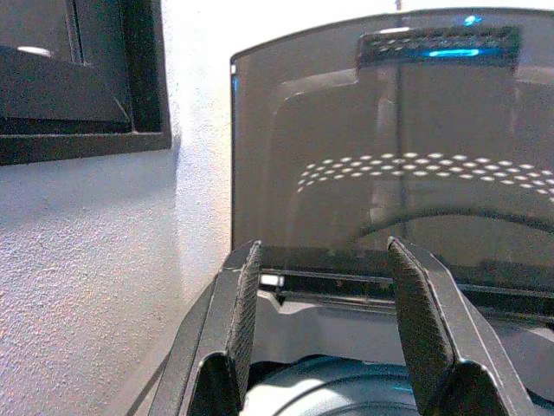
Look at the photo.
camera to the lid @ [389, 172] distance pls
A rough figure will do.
0.40 metres
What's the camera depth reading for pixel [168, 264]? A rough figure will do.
0.63 metres
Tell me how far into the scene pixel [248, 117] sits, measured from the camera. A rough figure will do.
0.42 metres
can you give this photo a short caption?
a gripper's two dark fingers reach toward an appliance with a raised, see-through dark lid beside a white wall.
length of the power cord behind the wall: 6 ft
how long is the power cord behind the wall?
the power cord behind the wall is 6 ft long.
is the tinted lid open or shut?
open, standing up
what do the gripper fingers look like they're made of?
dark plastic, by the look of it
